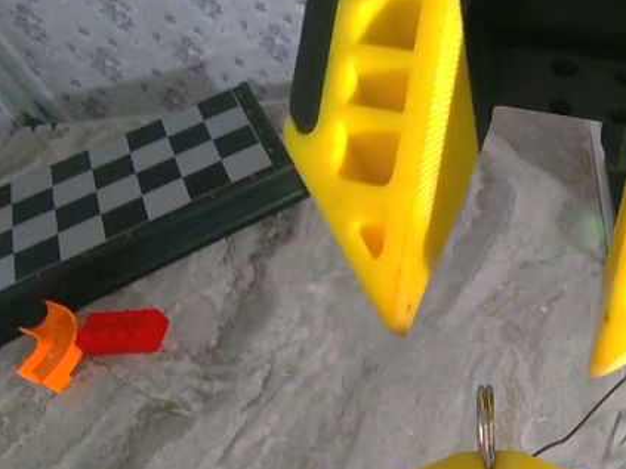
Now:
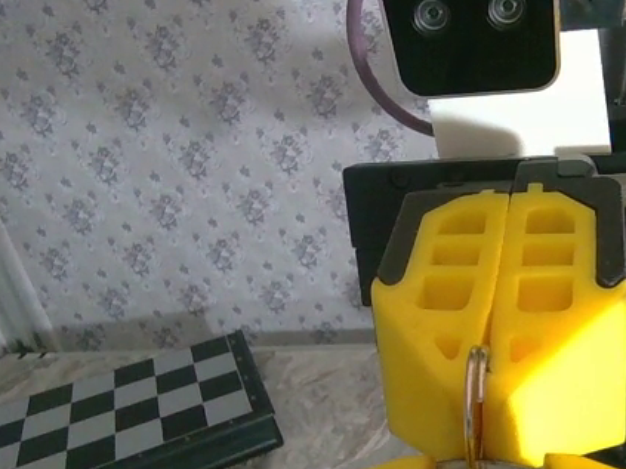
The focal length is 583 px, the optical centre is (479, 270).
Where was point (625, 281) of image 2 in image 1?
moved
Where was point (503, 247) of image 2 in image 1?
moved
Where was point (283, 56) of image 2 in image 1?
out of view
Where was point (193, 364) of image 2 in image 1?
[203, 122]
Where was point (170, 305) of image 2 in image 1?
[167, 62]
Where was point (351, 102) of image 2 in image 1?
out of view
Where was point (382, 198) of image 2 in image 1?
moved
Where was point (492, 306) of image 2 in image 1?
moved
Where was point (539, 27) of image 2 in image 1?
moved
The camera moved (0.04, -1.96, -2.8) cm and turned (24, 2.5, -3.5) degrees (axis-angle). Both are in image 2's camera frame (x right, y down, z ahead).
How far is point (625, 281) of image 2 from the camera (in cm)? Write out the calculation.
Same point in image 1: it moved, so can't triangulate
Estimated depth ≈ 10.8 cm
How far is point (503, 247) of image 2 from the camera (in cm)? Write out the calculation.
Same point in image 1: it moved, so can't triangulate
Estimated depth ≈ 12.0 cm
